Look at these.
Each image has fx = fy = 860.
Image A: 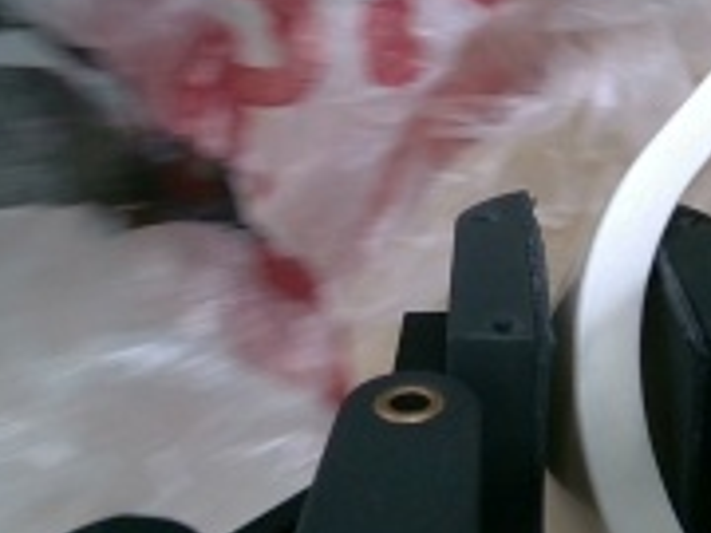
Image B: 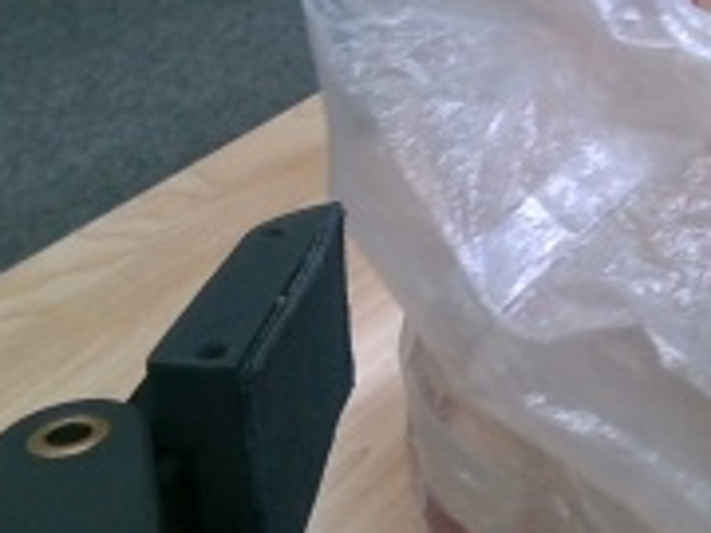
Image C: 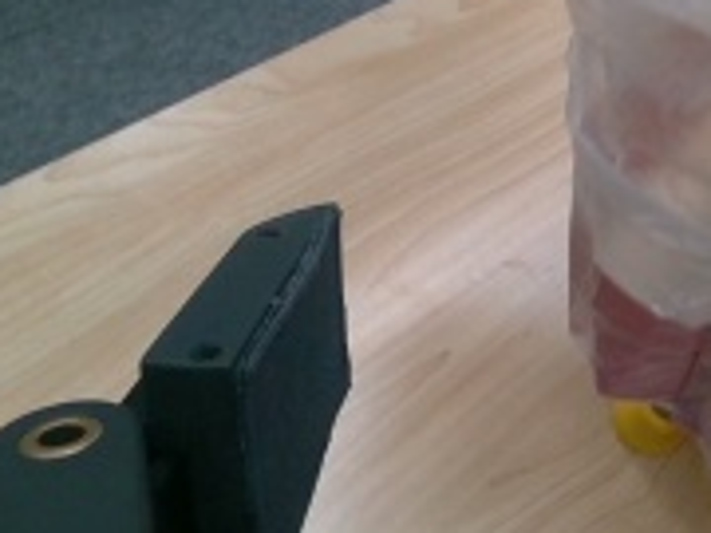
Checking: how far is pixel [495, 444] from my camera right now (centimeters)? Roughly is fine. 37 cm
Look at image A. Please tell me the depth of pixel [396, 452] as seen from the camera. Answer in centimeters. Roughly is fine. 7 cm
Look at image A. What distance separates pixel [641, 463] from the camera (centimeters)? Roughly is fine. 8 cm
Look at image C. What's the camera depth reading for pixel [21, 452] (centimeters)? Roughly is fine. 7 cm
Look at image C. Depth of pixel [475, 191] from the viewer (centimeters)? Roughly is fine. 44 cm
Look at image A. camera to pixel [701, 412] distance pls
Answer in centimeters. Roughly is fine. 7 cm
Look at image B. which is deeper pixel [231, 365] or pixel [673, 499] Pixel [673, 499]
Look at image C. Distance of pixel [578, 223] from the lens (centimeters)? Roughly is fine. 17 cm
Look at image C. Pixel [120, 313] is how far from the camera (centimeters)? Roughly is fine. 40 cm
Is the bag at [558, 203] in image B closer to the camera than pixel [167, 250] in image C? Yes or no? Yes
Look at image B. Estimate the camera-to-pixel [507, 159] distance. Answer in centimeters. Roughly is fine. 14 cm
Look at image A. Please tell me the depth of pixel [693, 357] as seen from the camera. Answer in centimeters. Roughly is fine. 7 cm
